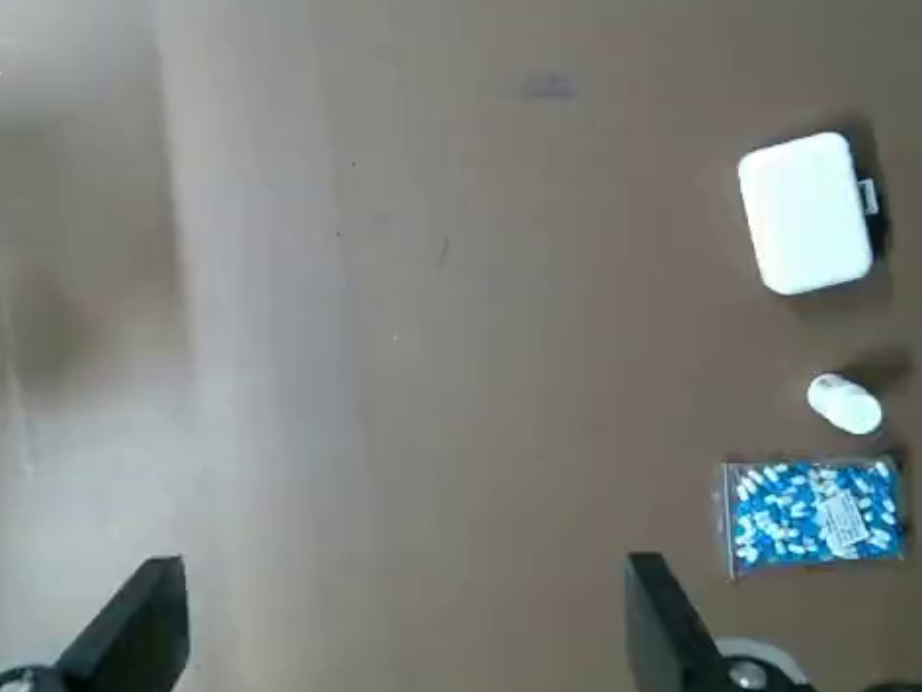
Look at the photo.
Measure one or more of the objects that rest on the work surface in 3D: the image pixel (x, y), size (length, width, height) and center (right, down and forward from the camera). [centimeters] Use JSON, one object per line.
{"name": "white square box", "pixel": [805, 202], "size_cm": [10.8, 8.6, 3.2], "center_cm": [25.4, -9.8, 55.3]}
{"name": "small white bottle", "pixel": [844, 403], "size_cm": [3.4, 3.2, 5.4], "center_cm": [28.2, 4.2, 56.7]}

